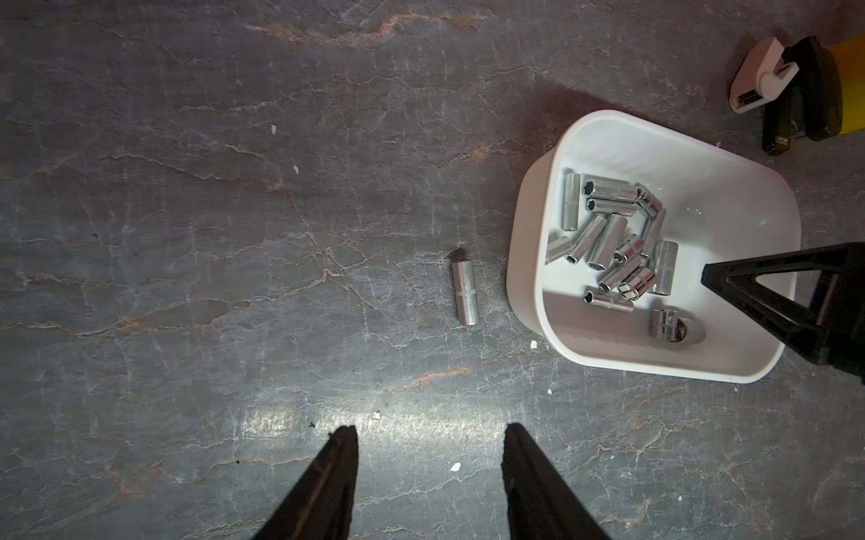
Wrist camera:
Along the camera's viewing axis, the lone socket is 9 inches out.
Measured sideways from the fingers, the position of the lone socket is 1 inch right.
